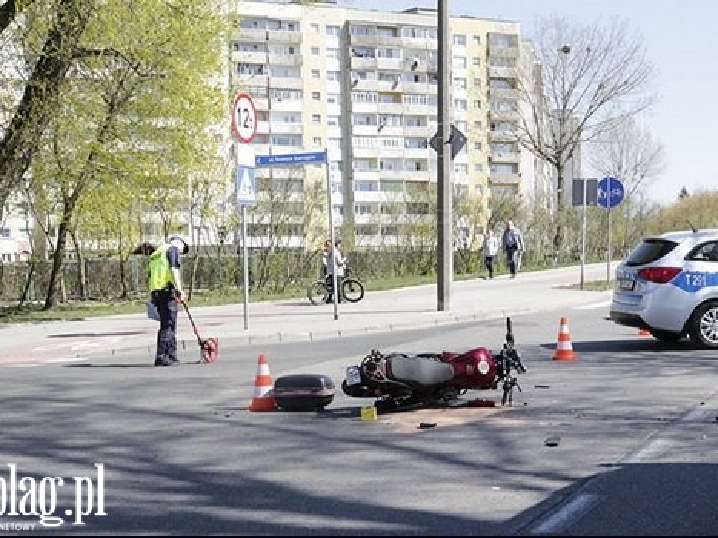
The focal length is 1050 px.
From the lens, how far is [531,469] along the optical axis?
6936 millimetres

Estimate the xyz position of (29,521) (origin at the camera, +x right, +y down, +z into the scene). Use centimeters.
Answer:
(-184, 142, 603)

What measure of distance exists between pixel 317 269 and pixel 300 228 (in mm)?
1458

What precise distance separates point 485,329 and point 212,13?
10.2 metres

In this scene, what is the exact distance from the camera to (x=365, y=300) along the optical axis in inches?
1025

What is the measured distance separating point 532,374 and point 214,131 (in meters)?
17.7

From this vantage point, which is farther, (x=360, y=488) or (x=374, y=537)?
(x=360, y=488)

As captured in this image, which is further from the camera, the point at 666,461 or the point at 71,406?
the point at 71,406

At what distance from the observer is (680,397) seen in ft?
32.1

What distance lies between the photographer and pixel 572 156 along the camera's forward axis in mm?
56917

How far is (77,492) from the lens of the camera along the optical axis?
6640mm

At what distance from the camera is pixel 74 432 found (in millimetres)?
8948

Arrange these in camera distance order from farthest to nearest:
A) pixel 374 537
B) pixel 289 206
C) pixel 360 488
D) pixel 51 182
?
pixel 289 206, pixel 51 182, pixel 360 488, pixel 374 537

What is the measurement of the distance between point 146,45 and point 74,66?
1980mm

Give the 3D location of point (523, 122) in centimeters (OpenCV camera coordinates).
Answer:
(907, -810, 5775)

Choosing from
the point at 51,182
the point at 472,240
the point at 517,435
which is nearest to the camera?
the point at 517,435

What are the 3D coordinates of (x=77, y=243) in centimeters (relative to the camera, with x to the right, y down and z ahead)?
(-803, -73, 3066)

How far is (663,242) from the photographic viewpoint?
14.0 meters

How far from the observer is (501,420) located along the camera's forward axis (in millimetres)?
8830

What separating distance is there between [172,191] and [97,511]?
22.9 meters

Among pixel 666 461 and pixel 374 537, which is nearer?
pixel 374 537

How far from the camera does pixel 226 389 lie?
1138 cm

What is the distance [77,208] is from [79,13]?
26.9 ft
